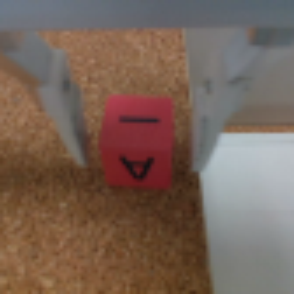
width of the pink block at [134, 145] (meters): 0.031
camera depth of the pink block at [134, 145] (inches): 6.7
